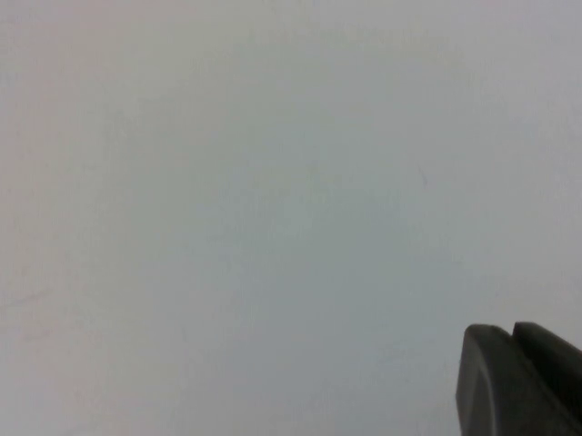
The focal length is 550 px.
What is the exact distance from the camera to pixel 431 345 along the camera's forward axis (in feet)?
2.121

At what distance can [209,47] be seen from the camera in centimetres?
62.5

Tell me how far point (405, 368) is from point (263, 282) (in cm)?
19.4

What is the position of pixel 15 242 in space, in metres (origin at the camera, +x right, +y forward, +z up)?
(-0.311, 0.625, -0.021)

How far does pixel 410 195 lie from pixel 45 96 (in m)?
0.426

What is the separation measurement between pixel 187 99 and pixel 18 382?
0.375m

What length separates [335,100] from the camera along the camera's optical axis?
633 mm

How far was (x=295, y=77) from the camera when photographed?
0.630 metres

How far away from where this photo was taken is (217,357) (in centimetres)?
64.0

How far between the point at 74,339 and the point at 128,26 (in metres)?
0.357

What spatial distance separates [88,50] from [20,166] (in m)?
0.150

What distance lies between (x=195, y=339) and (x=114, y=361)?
0.310ft

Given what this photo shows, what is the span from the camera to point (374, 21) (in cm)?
63.0

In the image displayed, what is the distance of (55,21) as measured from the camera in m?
0.618

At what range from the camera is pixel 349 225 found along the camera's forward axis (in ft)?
2.091

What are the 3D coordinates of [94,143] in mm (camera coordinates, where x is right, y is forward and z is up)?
(-223, 624, 91)

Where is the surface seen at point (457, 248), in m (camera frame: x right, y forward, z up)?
(0.191, 0.643, -0.028)

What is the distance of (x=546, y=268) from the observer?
2.131 ft
